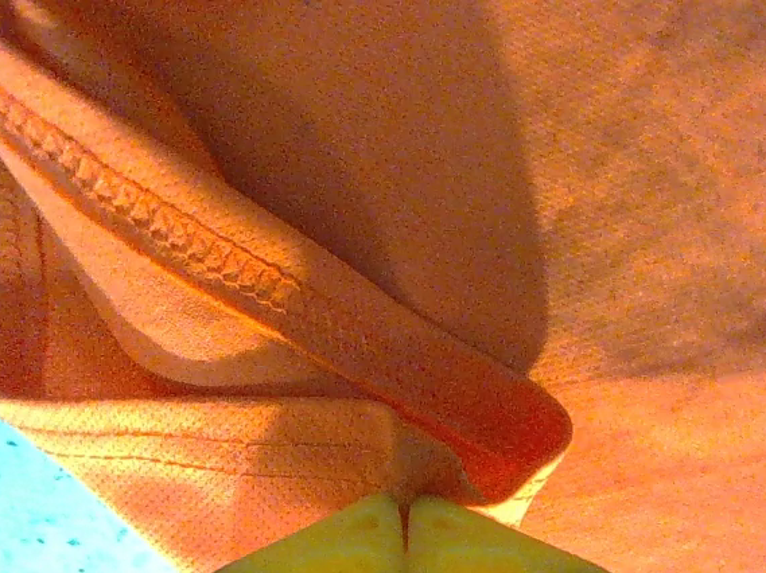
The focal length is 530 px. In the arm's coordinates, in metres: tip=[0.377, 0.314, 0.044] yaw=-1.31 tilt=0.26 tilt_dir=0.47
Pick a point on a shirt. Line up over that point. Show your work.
Shirt: at (572, 202)
Spot straight below the gripper: (413, 455)
Offset right in the image ≈ 0.031 m
Offset up in the image ≈ 0.056 m
Image right, in the arm's axes = (cos(yaw), sin(yaw)) = (cos(-1.31), sin(-1.31)) = (0.258, -0.966)
Image up, in the arm's axes = (-sin(yaw), cos(yaw)) = (0.966, 0.258)
Move = offset right · image right + offset up · image up = 0.031 · (0.258, -0.966) + 0.056 · (0.966, 0.258) = (0.062, -0.015) m
New position = tip + move = (0.377, 0.314) + (0.062, -0.015) = (0.439, 0.299) m
Distance to move = √(0.062² + (-0.015)²) = 0.064 m
Lined up before the move (within 0.02 m)? 0.064 ≥ 0.02, so no
